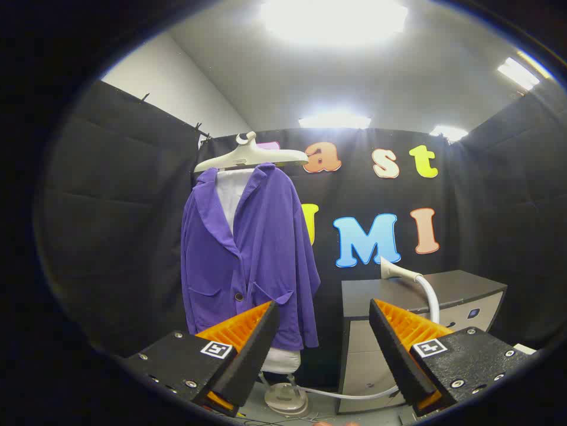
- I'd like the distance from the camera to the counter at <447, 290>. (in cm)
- Approx. 36.4 centimetres
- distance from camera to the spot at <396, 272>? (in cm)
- Approx. 54.6 centimetres
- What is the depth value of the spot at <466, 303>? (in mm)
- Approx. 265 millimetres
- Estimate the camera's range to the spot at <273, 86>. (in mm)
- Approx. 2322 millimetres
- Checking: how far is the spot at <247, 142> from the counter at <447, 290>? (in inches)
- Approx. 31.3 inches
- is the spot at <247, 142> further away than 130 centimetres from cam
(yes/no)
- No
